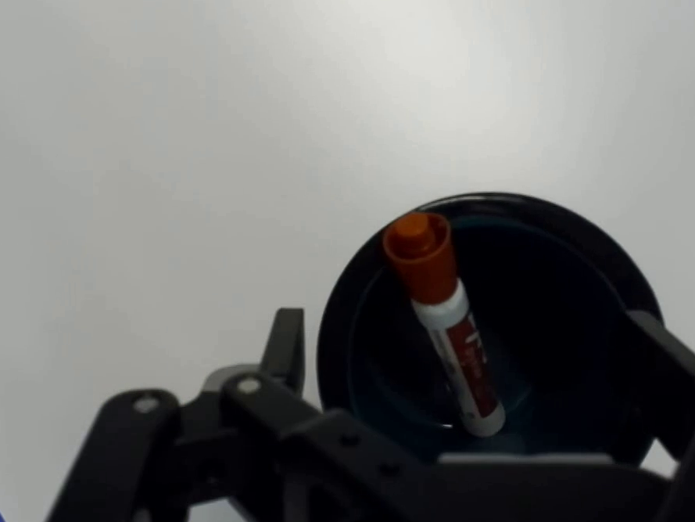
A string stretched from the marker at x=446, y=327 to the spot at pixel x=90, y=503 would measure 0.116 m.
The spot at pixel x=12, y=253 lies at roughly 0.270 m from the camera.
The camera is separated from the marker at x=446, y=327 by 0.176 m.
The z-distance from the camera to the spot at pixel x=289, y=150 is 0.267 m.
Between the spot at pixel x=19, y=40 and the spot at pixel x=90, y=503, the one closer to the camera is the spot at pixel x=90, y=503.
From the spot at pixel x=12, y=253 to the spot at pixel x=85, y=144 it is 0.062 m.
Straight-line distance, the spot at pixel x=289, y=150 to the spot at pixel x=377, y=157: 0.041 m.
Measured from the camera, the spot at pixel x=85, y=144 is 0.271 m away.
